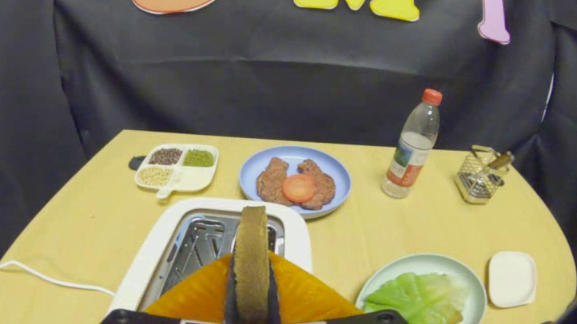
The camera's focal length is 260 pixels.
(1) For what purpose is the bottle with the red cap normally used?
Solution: It is normally used to store and pour a liquid.
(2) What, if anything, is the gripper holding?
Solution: A slice of bread, seen edge-on.
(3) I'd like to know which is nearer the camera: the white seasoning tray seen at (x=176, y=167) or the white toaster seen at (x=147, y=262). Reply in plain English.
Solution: Of the white seasoning tray seen at (x=176, y=167) and the white toaster seen at (x=147, y=262), the lower depth value goes to the white toaster.
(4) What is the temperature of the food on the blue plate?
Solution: The temperature of the food cannot be determined from the photo.
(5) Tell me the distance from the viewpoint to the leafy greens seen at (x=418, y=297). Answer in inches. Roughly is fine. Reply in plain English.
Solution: The leafy greens seen at (x=418, y=297) sits 10 inches from the camera.
